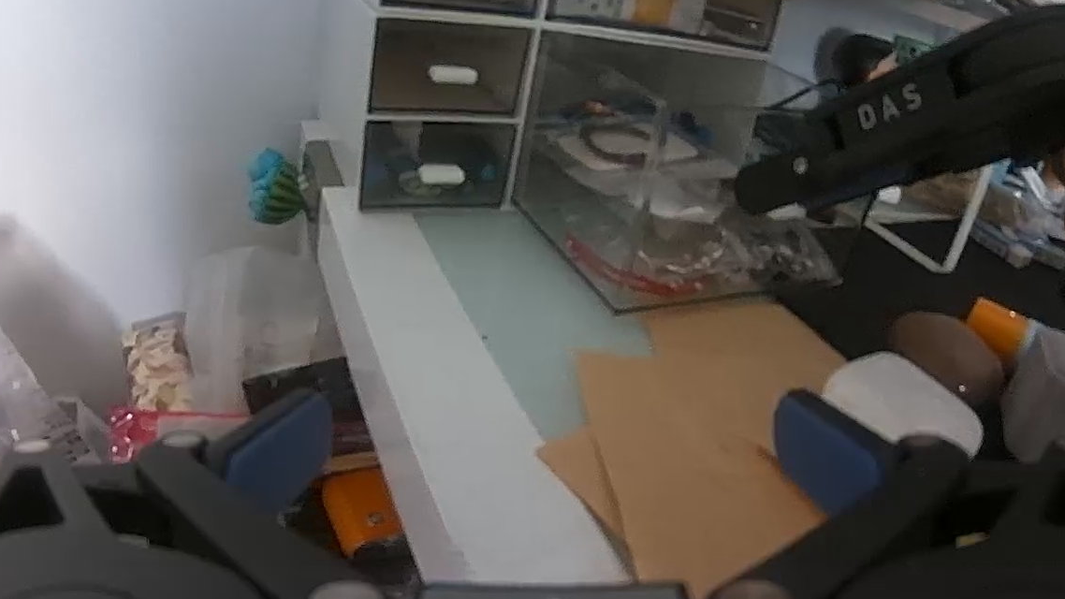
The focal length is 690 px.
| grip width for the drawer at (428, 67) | 4 cm |
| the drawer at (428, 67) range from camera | 29 cm |
